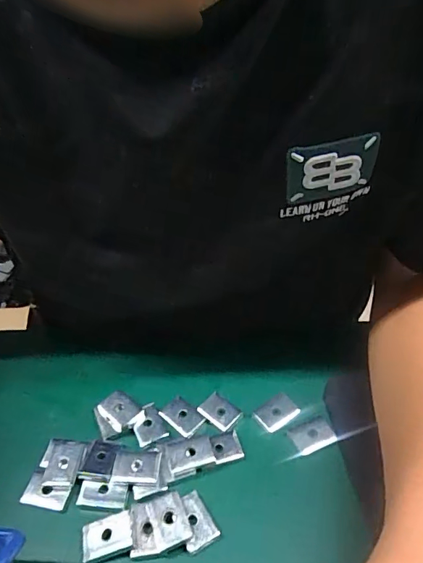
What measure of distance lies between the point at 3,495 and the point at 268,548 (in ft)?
0.53

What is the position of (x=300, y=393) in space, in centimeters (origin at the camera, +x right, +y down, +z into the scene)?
(6.4, 8.0, 31.2)

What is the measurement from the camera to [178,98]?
18.8 cm

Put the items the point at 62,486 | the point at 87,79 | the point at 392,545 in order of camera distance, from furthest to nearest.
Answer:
the point at 62,486 → the point at 87,79 → the point at 392,545

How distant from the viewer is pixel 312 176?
0.699ft

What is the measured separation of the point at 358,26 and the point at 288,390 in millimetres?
228

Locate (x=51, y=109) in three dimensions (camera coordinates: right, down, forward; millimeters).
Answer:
(-74, -80, 202)

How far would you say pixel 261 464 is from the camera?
0.28m

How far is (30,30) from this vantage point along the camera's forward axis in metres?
0.18

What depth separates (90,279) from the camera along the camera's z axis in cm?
26.9

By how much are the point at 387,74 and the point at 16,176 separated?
18.1 cm

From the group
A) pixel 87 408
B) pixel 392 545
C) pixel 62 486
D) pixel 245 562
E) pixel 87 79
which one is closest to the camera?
pixel 392 545

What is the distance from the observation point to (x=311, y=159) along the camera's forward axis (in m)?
0.21

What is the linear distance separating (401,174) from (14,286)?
0.85 metres

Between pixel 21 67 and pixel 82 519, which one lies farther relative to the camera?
pixel 82 519

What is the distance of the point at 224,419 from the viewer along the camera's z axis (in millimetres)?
297

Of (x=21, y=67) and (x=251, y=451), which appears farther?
(x=251, y=451)

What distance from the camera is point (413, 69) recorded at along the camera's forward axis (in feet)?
0.60

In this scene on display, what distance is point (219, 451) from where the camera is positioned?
0.28 metres

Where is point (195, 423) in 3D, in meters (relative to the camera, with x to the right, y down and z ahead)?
(-0.011, 0.096, 0.296)

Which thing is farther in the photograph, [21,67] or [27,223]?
[27,223]

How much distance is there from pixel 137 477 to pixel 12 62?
0.23 m

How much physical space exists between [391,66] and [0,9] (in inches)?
6.41
